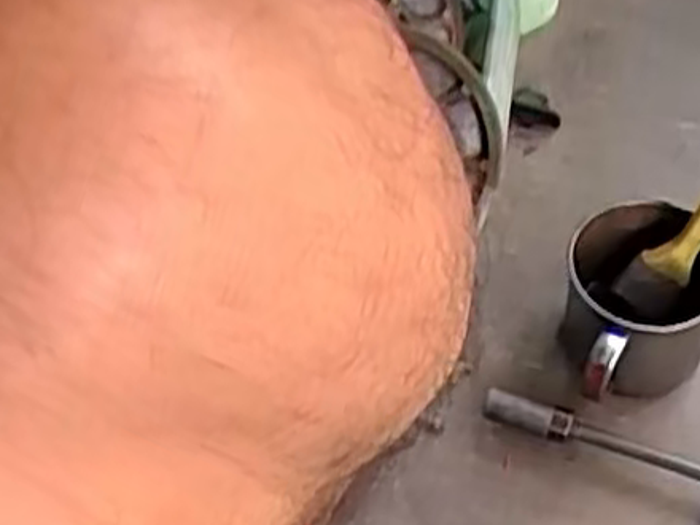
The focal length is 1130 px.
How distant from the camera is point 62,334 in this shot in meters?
0.16

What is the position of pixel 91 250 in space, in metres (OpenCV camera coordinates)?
(-0.034, -0.002, 0.151)

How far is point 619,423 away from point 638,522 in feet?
0.20

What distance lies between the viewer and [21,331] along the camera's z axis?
0.16 meters

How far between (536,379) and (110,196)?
52.8cm

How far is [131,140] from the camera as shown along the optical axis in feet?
0.49

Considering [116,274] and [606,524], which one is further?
[606,524]

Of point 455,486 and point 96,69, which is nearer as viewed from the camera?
point 96,69

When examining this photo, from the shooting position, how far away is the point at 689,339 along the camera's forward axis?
0.61 metres

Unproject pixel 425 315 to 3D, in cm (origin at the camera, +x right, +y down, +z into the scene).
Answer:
(1.3, 0.9, 19.5)

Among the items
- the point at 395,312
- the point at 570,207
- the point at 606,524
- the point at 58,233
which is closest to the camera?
the point at 58,233

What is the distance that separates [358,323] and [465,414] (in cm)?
46.4

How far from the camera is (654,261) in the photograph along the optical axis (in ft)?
2.07

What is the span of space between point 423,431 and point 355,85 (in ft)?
1.56

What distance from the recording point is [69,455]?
0.17 metres

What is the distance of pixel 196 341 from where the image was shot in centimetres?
16.5

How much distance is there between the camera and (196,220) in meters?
0.15

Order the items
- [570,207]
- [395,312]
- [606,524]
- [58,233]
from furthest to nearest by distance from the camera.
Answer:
[570,207]
[606,524]
[395,312]
[58,233]

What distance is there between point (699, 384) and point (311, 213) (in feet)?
1.73

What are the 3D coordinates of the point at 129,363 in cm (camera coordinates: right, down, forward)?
(-3.1, 1.4, 16.2)

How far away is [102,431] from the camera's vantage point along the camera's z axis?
0.560 feet

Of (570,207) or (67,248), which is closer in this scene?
(67,248)

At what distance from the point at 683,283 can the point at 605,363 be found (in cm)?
7.6
